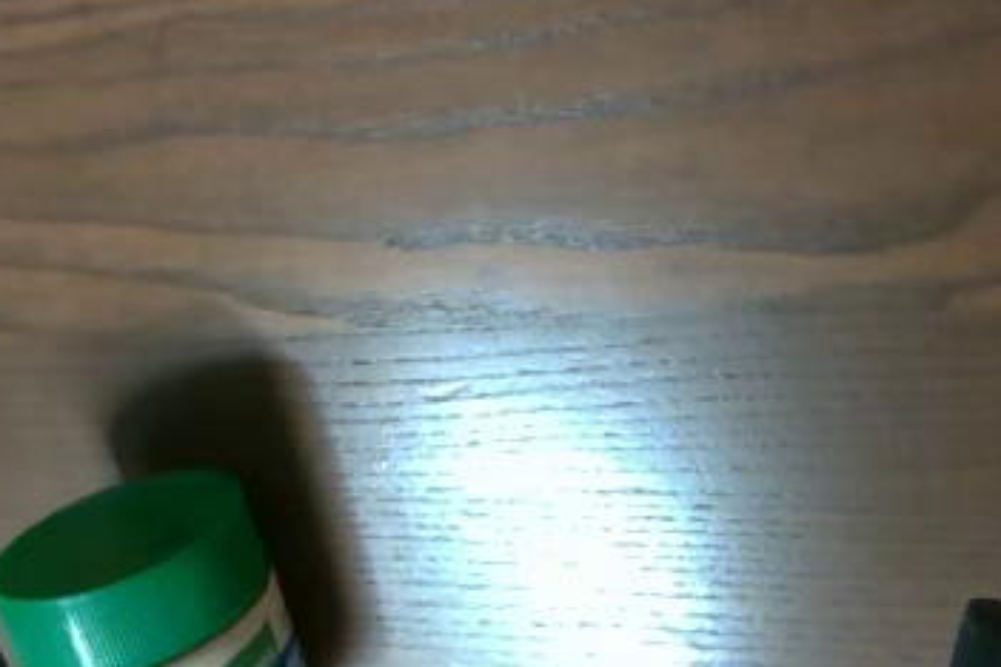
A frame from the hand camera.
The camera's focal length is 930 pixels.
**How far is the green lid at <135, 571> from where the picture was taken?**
0.211 m

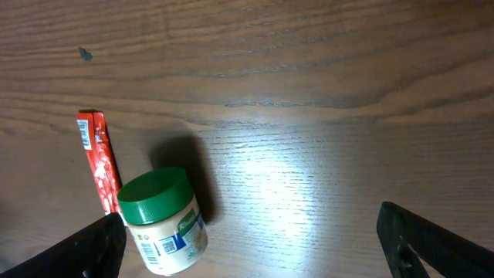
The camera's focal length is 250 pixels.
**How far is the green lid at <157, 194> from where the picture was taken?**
0.211 m

